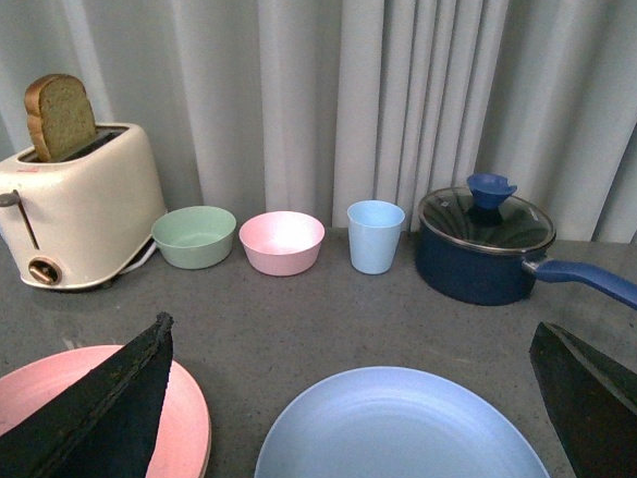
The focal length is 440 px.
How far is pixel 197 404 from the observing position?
1.215 feet

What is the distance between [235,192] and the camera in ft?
2.304

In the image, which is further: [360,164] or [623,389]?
[360,164]

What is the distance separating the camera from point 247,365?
449 millimetres

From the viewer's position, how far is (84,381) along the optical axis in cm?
7.5

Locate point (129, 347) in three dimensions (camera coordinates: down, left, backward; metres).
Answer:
(0.022, 0.038, -0.085)

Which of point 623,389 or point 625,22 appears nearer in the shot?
point 623,389

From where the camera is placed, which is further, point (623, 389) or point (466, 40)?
point (466, 40)

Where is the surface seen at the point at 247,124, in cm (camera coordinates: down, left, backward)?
(-17.3, 10.7, -65.4)

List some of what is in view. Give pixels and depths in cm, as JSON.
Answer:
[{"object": "light blue plate", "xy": [400, 439], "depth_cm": 37.5}]

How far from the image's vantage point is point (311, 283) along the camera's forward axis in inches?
22.57

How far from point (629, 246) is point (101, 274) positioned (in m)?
0.770

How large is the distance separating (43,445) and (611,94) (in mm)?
717

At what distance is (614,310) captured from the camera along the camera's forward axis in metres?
0.535

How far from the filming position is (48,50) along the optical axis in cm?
62.4

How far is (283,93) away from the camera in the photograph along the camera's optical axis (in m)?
0.582

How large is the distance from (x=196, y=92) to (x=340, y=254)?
0.305 m

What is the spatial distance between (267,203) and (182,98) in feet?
0.660
